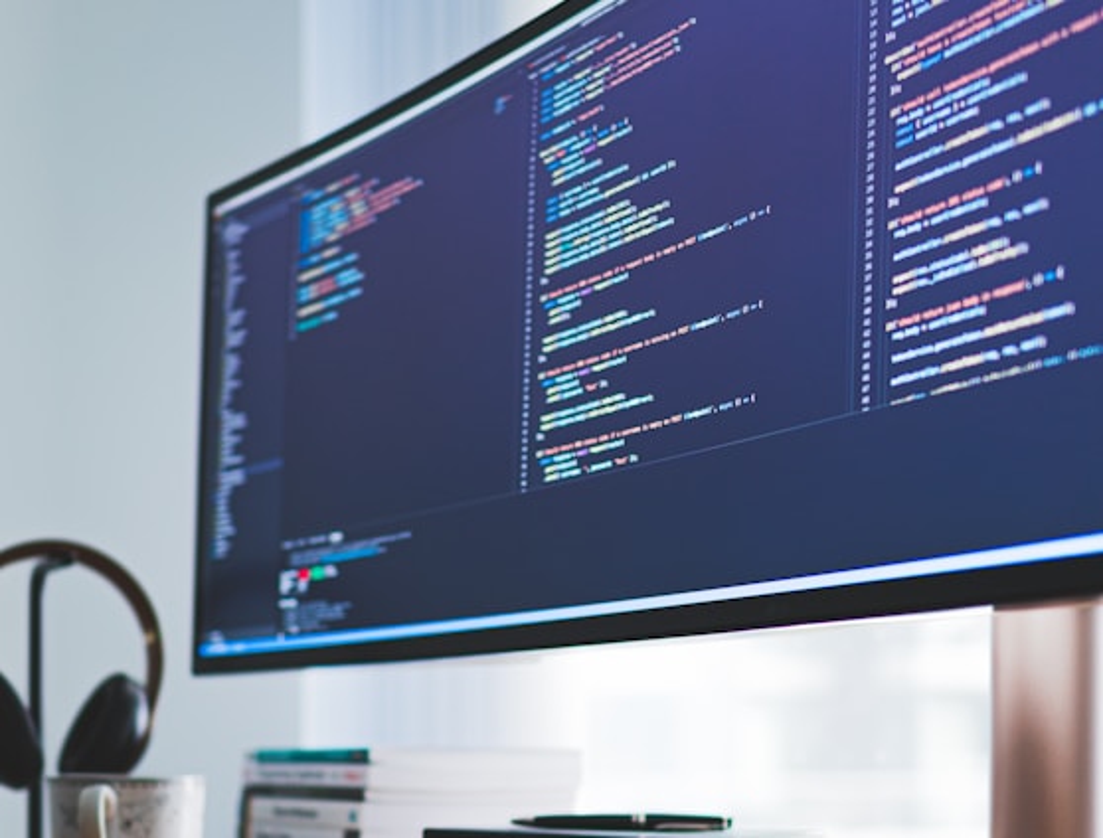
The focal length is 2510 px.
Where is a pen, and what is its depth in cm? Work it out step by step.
Pixel: (629, 823)
Edge pixels: (514, 821), (730, 823)
Size in the image = √((730 - 514)² + (823 - 821)²) = 216 px
Physical size ≈ 13.7 cm
Distance = focal length × physical size / size in the image = 2510 × 13.7 / 216 = 159.2 cm
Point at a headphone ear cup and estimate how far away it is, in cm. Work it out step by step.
Pixel: (109, 730)
Edge pixels: (80, 771), (139, 684)
Size in the image = √((139 - 80)² + (771 - 684)²) = 105 px
Physical size ≈ 8.2 cm
Distance = focal length × physical size / size in the image = 2510 × 8.2 / 105 = 196.0 cm
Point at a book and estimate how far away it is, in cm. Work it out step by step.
Pixel: (307, 767)
Edge pixels: (244, 767), (366, 767)
Size in the image = 366 - 244 = 122 px
Physical size ≈ 9.4 cm
Distance = focal length × physical size / size in the image = 2510 × 9.4 / 122 = 193.4 cm
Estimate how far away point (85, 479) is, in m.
2.56
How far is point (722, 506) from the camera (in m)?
1.60
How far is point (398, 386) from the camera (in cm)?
190.8
